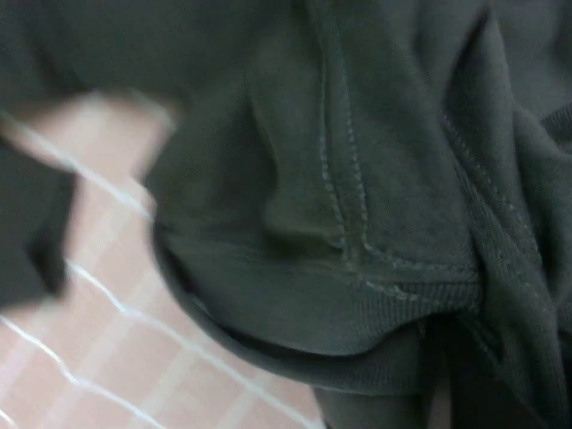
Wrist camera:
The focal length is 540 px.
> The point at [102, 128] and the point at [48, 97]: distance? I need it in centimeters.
Best guess: 3.2 cm.
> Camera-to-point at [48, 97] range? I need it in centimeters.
I'd estimate 27.1 cm.
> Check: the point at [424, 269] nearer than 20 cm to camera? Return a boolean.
true
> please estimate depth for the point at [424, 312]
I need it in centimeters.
Approximately 10.6 cm.
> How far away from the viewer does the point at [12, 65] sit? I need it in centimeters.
Depth: 26.6 cm.
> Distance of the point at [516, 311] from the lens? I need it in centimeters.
About 9.5 cm from the camera.
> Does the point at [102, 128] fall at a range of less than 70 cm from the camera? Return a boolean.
true
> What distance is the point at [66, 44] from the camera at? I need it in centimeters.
That's 26.4 cm.
